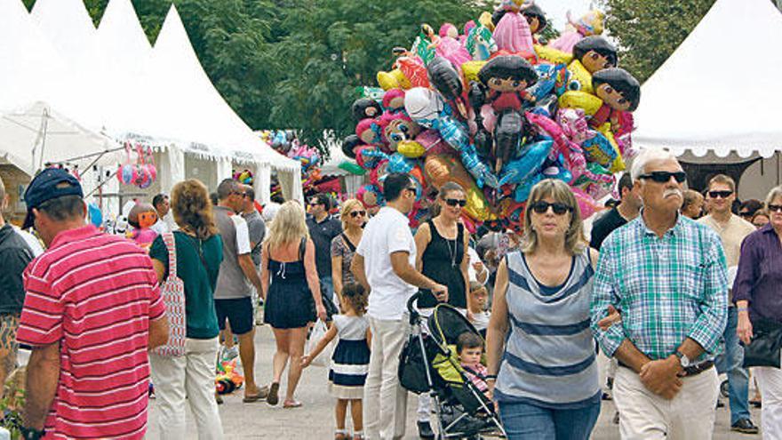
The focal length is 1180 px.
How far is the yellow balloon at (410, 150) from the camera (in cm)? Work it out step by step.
Edges: (397, 146), (426, 152)
Physical span ≈ 29.3 cm
Span in pixels = √((426 - 397)² + (152 - 146)²) = 30 px
Distance = focal length × physical span / span in pixels = 1180 × 29.3 / 30 = 1152.5 cm
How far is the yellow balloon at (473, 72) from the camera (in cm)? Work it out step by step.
Edges: (462, 63), (485, 63)
Physical span ≈ 23.0 cm
Span in pixels = 485 - 462 = 23 px
Distance = focal length × physical span / span in pixels = 1180 × 23.0 / 23 = 1180.0 cm
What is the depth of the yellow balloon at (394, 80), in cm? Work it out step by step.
Edges: (377, 81), (408, 79)
Physical span ≈ 32.3 cm
Span in pixels = √((408 - 377)² + (81 - 79)²) = 31 px
Distance = focal length × physical span / span in pixels = 1180 × 32.3 / 31 = 1229.5 cm
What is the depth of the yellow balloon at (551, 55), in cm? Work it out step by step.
Edges: (535, 51), (572, 57)
Physical span ≈ 39.6 cm
Span in pixels = √((572 - 535)² + (57 - 51)²) = 37 px
Distance = focal length × physical span / span in pixels = 1180 × 39.6 / 37 = 1262.9 cm
